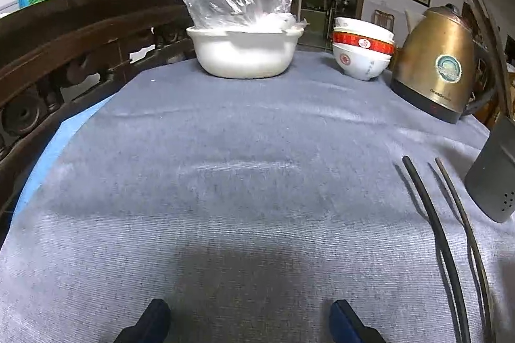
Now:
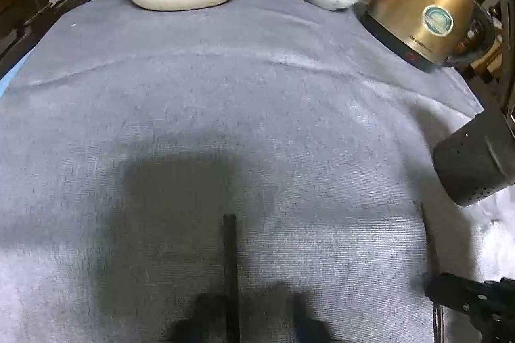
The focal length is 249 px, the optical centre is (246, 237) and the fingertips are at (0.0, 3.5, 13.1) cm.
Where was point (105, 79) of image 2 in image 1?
[186, 118]
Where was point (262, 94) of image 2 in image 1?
[316, 136]
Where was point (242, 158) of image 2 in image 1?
[303, 175]
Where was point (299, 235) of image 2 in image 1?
[357, 225]
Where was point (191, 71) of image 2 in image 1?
[258, 118]
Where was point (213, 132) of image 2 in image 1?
[280, 157]
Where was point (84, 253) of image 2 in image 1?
[160, 225]
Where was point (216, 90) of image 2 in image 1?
[279, 131]
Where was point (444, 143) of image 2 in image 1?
[471, 168]
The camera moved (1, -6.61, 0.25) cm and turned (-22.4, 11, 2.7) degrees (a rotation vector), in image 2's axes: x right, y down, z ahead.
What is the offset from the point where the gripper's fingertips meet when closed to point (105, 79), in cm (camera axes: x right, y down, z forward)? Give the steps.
In image 1: (186, 118)
Lens distortion: too large to triangulate
Depth ≈ 15.3 cm
Right of the camera ≈ -12.0 cm
Down from the camera ≈ -13.4 cm
From the fingertips = (right, down, depth) - fingertips = (-12.0, -13.4, 15.3) - (0.0, 3.5, 13.1) = (-12.0, -16.9, 2.2) cm
Would the fingertips close on that exact spot? no
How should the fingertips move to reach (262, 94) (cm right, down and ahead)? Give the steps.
In image 1: (316, 136)
Lens distortion: large, but it has little effect on this depth
Corrected for the turn = (316, 136) rotated by (22.4, -11, -2.7) degrees = (270, -3)
Parallax in y = -3 - 94 = -97 px
Pixels from centre = -3 - 237 = -240 px
Depth = (focal length * move down - pixels from centre * move ahead) / parallax = (249 * (-6.61) - (-240) * 0.25) / (-97) = (-1645.89 - (-60)) / (-97) = -1585.89 / (-97) = 16.3 cm
Right of the camera ≈ 1.2 cm
Down from the camera ≈ -10.6 cm
From the fingertips = (right, down, depth) - fingertips = (1.2, -10.6, 16.3) - (0.0, 3.5, 13.1) = (1.2, -14.1, 3.2) cm
Would the fingertips close on that exact spot? no
